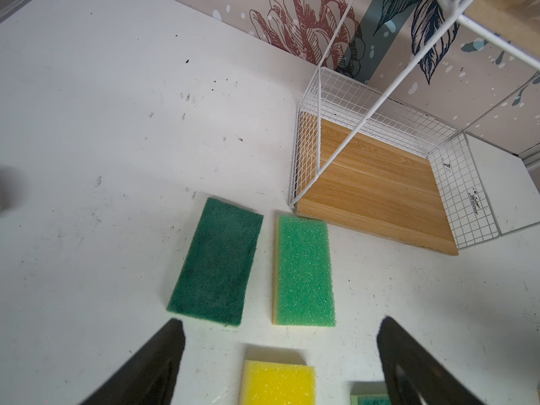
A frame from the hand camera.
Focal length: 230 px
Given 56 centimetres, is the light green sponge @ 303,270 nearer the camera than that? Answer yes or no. Yes.
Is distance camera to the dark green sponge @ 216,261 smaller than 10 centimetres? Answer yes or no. No.
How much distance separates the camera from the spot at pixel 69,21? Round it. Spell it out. Thirty-four centimetres.
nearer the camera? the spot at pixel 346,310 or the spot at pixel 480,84 The spot at pixel 346,310.
